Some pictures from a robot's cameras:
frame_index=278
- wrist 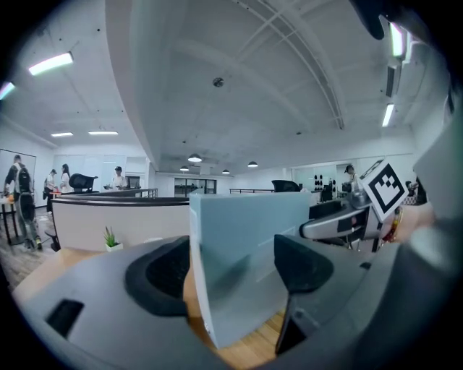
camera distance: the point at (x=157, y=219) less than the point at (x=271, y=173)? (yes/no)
yes
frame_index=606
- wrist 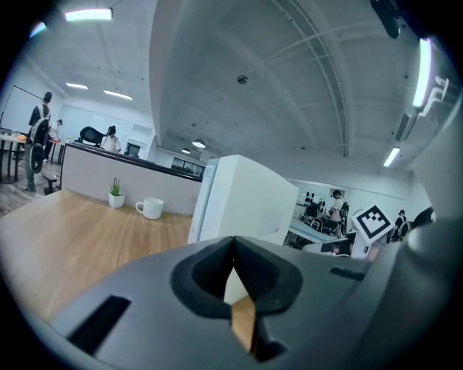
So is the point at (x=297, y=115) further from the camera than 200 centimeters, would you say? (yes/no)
yes
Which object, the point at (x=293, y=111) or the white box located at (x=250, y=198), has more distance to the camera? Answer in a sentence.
Comparing the point at (x=293, y=111) with the white box located at (x=250, y=198), the object at greater depth is the point at (x=293, y=111).
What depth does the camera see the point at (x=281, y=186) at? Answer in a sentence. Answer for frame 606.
In camera coordinates, the point at (x=281, y=186) has a depth of 21 centimeters.
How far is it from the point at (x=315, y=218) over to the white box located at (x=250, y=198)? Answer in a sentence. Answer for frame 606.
The distance from the point at (x=315, y=218) to the white box located at (x=250, y=198) is 175 centimeters.
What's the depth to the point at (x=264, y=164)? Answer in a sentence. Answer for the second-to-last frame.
The point at (x=264, y=164) is at a depth of 570 centimeters.
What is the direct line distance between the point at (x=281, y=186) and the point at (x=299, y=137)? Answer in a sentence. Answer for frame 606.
Measured point to point, the point at (x=281, y=186) and the point at (x=299, y=137) are 451 centimeters apart.
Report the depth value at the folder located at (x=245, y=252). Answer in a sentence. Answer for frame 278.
From the lens, the folder located at (x=245, y=252) is about 11 centimeters away.
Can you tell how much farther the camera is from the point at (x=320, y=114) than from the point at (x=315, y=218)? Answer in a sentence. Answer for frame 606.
The distance from the camera to the point at (x=320, y=114) exceeds that to the point at (x=315, y=218) by 84 centimeters.
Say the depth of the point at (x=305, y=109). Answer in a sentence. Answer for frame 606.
The point at (x=305, y=109) sits 227 centimeters from the camera.
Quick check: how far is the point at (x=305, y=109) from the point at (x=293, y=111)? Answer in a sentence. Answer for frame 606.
The Euclidean distance from the point at (x=305, y=109) to the point at (x=293, y=111) measures 36 centimeters.
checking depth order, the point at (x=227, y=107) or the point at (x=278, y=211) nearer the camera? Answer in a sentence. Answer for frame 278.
The point at (x=227, y=107) and the point at (x=278, y=211) differ in depth, and the closer of them is the point at (x=278, y=211).
